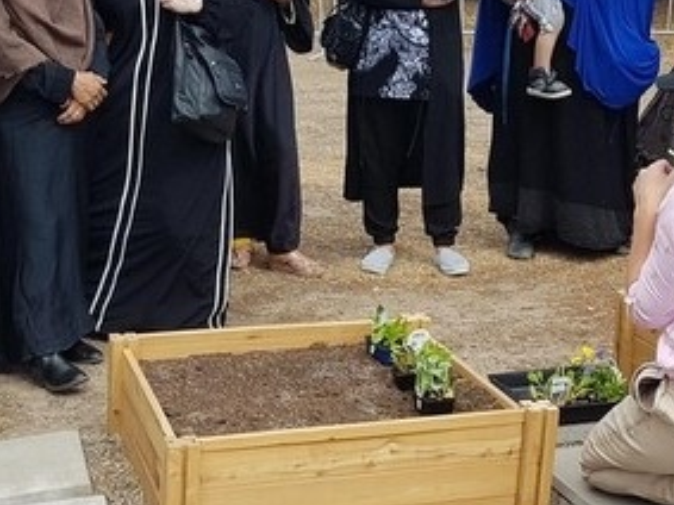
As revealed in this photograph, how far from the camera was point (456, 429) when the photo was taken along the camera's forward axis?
3321mm

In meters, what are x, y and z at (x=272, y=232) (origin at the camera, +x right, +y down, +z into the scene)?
(-0.28, -0.09, 5.38)

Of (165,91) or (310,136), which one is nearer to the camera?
(165,91)

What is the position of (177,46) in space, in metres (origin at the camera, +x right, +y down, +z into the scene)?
(-0.56, -0.72, 4.25)

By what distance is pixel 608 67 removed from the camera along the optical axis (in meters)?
5.28

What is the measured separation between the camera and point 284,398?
3661 mm

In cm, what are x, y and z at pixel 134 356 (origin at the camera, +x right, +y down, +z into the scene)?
(-62, 31, 374)

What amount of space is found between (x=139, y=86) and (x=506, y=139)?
201cm

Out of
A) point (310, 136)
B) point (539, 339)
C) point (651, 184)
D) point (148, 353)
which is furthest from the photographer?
point (310, 136)

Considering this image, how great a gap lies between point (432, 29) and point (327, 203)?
1.80 m

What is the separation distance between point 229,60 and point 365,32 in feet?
3.20

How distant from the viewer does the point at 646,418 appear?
3.30m

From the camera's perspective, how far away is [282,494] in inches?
127

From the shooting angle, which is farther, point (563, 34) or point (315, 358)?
point (563, 34)

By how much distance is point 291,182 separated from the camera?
5341 millimetres

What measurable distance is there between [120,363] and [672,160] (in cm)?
176

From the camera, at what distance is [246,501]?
3186 millimetres

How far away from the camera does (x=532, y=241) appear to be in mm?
5780

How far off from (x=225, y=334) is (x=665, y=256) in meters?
1.48

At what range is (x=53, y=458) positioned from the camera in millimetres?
3700

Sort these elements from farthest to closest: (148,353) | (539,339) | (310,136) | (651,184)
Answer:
1. (310,136)
2. (539,339)
3. (148,353)
4. (651,184)

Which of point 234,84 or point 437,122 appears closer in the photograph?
point 234,84

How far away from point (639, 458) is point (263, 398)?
1.04 metres
